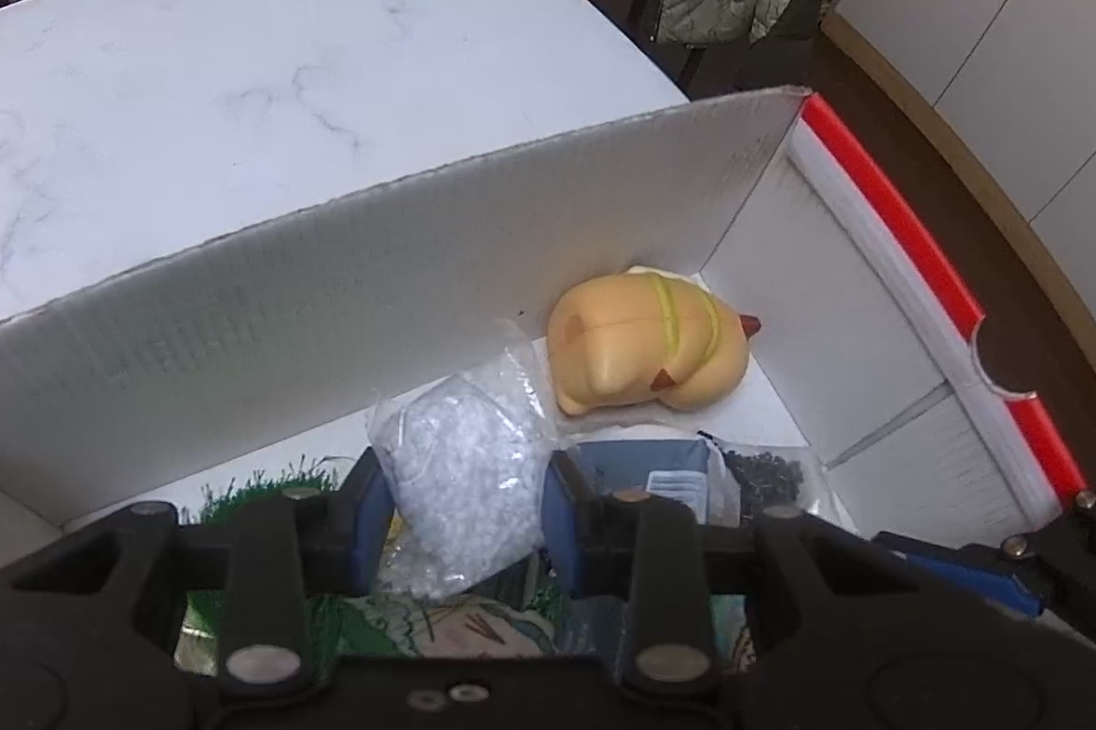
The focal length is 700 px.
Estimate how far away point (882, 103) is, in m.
1.585
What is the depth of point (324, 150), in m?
0.302
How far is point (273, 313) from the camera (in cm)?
17.2
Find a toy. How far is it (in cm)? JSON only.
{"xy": [627, 337], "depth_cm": 21.5}
